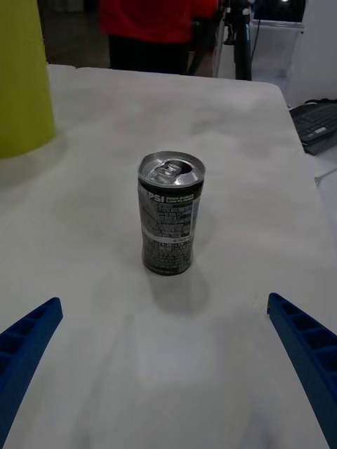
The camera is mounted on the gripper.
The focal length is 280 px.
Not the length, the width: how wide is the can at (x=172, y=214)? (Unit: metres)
0.048 metres
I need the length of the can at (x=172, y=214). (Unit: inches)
4.4 inches
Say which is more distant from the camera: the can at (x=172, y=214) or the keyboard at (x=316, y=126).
the keyboard
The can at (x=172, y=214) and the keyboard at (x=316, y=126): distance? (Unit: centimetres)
94.4 centimetres
